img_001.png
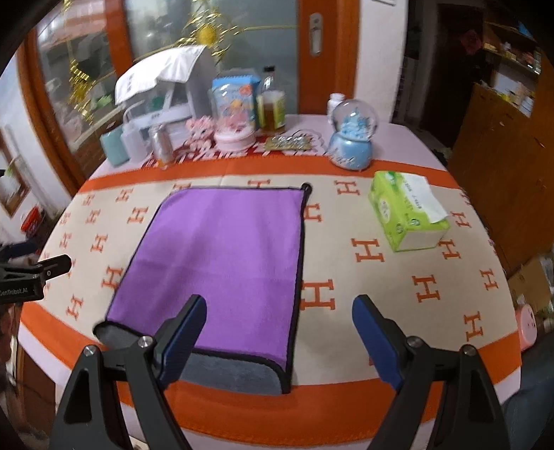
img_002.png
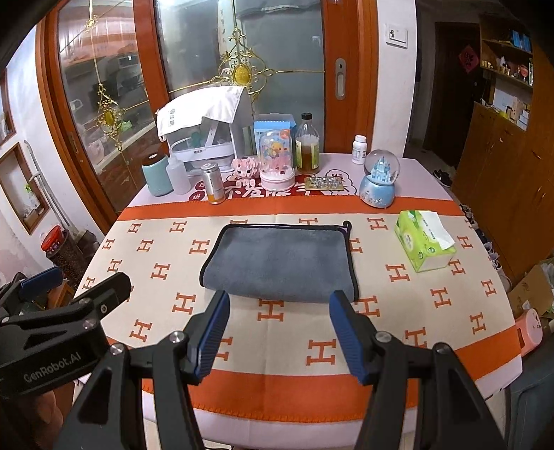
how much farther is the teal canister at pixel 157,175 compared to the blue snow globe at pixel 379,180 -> Around 11.5 cm.
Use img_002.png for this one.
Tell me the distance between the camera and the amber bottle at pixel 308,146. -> Around 61.7 cm.
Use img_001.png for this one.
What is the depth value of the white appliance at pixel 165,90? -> Around 49.1 cm.
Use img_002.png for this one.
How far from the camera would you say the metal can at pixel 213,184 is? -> Around 56.8 cm.
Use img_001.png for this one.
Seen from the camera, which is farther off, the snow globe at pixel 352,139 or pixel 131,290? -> The snow globe at pixel 352,139.
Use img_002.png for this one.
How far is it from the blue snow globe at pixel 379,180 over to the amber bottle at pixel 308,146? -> Around 23.5 cm.
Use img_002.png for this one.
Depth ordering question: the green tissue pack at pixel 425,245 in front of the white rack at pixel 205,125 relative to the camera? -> Yes.
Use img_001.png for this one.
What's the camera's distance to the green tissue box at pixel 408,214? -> Around 28.1 cm.
